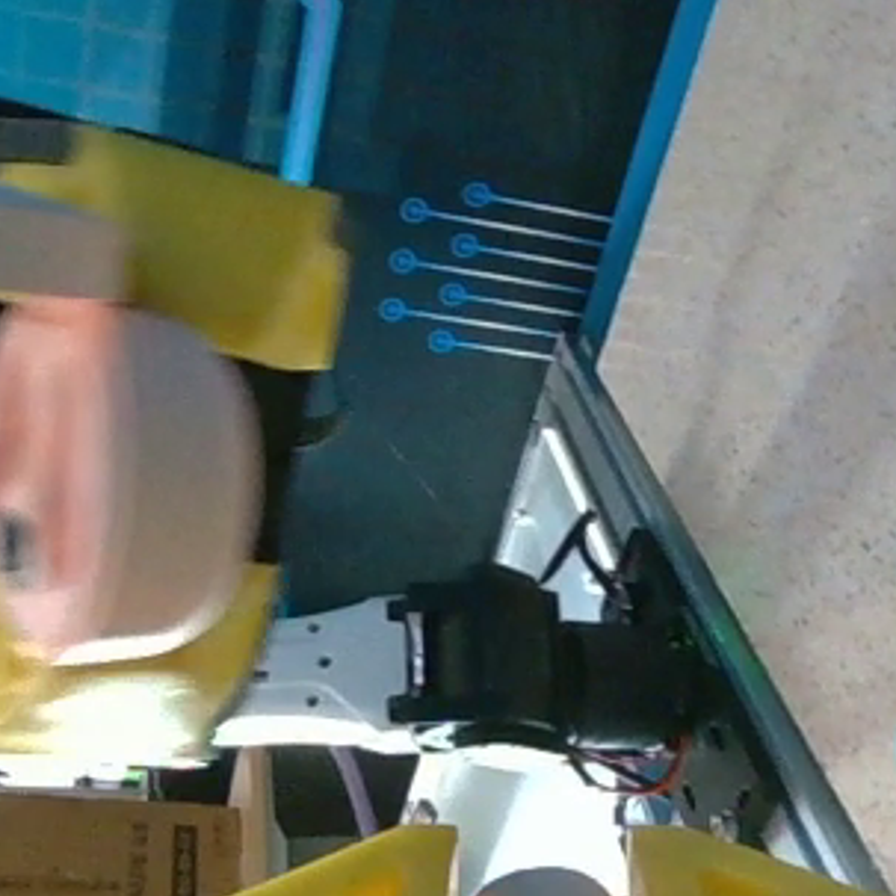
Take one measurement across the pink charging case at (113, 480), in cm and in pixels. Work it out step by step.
Actual size ≈ 3.7 cm
Edge pixels: (113, 306), (113, 660)
Apparent size = 660 − 306 = 354 px
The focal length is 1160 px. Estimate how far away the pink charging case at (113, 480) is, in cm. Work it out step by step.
Distance from the camera = focal length × actual size / apparent size = 1160 × 3.7 / 354 = 12.1 cm
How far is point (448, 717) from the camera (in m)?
0.517
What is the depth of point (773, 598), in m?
0.531
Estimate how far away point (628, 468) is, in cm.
68.7
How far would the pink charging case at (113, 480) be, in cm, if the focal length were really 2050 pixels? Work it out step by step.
Distance from the camera = focal length × actual size / apparent size = 2050 × 3.7 / 354 = 21.4 cm
